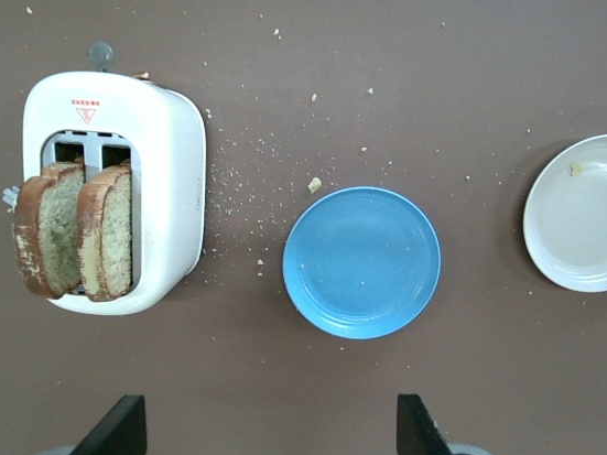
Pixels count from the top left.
> Now find how far the white toaster seen at (x=169, y=160) is from the beige plate seen at (x=587, y=212). Use inches. Roughly is fine. Format: JSON
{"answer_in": 20}
> How far off is the beige plate seen at (x=587, y=212) from whoever took this picture in inches? Roughly is fine. Format: JSON
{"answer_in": 22}
> Please tell me the depth of the blue plate seen at (x=361, y=263) as seen from the camera. Use inches. Roughly is fine. Format: JSON
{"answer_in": 22}
